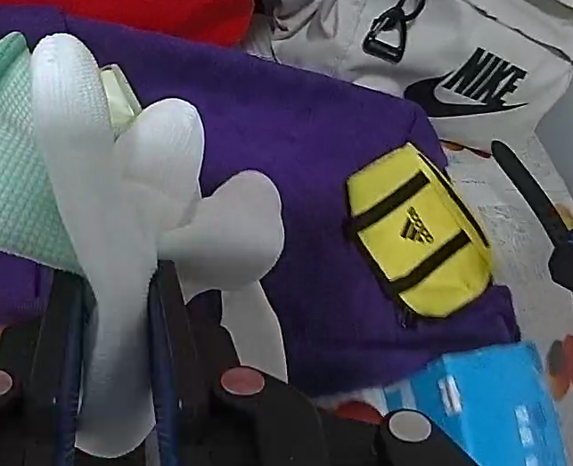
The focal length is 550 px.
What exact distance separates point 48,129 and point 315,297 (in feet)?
0.77

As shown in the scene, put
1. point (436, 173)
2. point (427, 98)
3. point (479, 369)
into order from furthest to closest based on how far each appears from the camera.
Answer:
1. point (427, 98)
2. point (436, 173)
3. point (479, 369)

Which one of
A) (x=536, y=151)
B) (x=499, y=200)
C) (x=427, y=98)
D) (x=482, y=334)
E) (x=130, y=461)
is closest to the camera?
(x=130, y=461)

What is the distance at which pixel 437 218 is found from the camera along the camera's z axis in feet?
1.16

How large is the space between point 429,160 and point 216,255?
0.875 ft

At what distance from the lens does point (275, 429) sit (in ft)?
0.24

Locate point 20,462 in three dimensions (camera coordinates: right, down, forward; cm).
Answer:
(-3.3, 3.3, 6.4)

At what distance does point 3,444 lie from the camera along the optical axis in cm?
6.7

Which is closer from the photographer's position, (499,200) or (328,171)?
(328,171)

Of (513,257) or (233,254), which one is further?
(513,257)

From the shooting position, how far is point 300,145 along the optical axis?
14.89 inches

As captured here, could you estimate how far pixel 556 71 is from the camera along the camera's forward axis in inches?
18.65

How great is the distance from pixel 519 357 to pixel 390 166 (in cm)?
14.8

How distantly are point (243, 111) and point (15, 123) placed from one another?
270 mm

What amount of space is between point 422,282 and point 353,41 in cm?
17.5

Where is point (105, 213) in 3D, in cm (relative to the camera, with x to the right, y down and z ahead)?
(-3.5, -0.3, 10.2)

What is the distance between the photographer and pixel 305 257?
1.082ft

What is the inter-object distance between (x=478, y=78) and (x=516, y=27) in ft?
0.20

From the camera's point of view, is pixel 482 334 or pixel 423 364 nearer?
pixel 423 364

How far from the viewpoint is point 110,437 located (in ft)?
0.39

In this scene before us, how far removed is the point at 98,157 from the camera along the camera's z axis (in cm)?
10.1

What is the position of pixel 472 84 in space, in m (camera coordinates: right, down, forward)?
(0.158, -0.111, 0.421)

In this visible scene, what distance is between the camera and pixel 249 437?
7.6 cm
